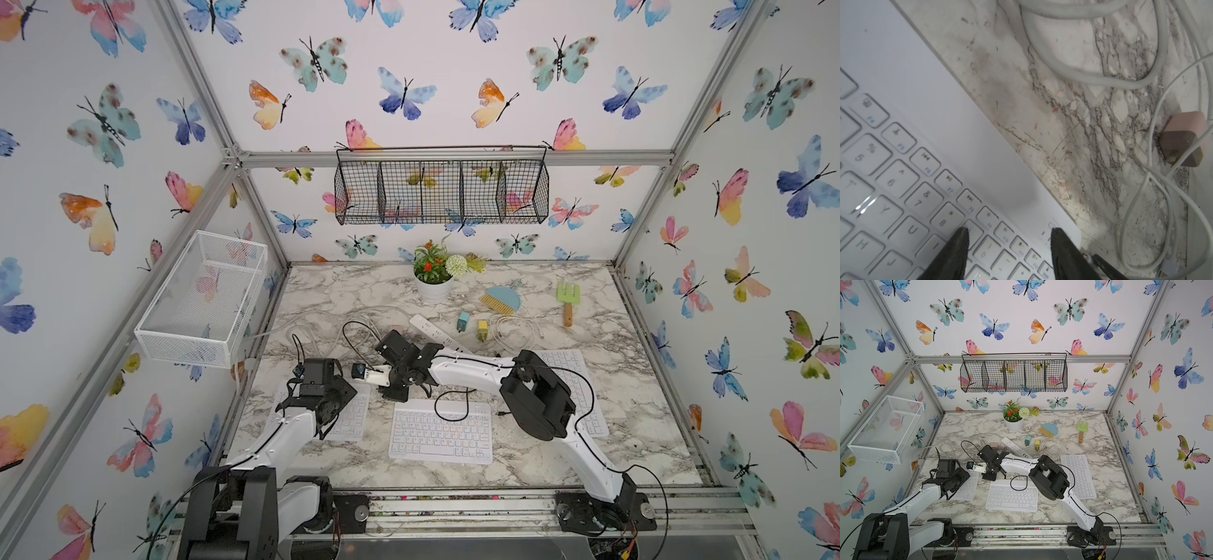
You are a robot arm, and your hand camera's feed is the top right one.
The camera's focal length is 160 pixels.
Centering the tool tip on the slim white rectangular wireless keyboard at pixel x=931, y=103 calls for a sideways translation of 0.041 meters left.
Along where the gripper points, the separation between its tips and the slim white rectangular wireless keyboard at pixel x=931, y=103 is 0.023 meters.
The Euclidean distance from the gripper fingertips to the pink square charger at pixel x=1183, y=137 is 0.209 meters.
